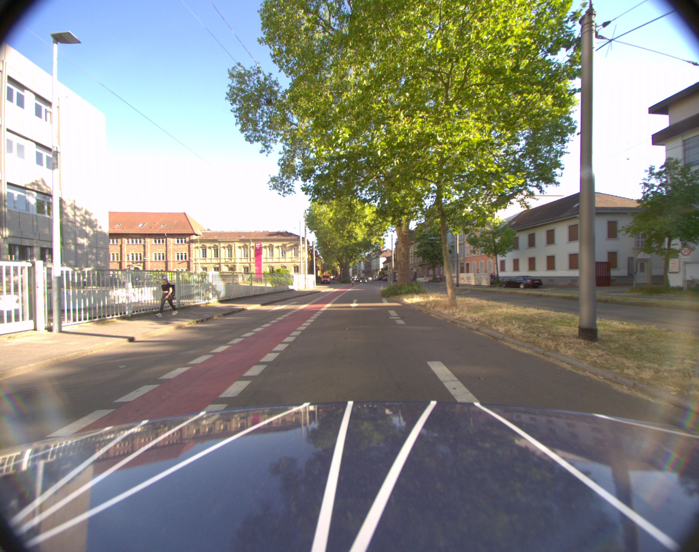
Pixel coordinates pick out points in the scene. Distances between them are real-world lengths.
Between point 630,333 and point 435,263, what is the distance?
49.0 meters

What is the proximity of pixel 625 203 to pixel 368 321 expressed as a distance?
3729 centimetres

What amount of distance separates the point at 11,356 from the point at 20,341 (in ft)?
4.99

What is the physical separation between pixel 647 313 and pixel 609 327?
602 cm

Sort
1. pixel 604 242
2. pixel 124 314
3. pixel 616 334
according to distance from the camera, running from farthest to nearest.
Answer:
pixel 604 242 → pixel 124 314 → pixel 616 334

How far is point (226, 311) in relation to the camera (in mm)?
12660

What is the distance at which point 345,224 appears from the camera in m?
21.3

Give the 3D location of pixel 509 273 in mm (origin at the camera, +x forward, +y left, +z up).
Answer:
(37668, -24366, 765)

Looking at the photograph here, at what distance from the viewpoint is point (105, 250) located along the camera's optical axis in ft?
98.2

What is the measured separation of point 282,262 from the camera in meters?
54.9

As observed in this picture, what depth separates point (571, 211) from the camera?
2844 cm

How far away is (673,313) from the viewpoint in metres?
9.89

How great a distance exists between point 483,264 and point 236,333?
45.8 meters

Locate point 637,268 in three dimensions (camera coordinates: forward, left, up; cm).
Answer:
(2668, -3111, 114)

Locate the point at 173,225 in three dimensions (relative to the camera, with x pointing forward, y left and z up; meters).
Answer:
(54.30, 39.25, 11.69)

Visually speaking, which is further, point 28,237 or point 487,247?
point 487,247

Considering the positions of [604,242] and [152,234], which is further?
[152,234]

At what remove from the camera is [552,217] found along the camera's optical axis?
99.9 ft

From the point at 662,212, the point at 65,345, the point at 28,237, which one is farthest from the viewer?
the point at 28,237

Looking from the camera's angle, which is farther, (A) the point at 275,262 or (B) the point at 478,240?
(A) the point at 275,262

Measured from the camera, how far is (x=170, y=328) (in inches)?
339

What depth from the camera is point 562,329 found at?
6.34 meters

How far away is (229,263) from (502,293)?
5177 centimetres
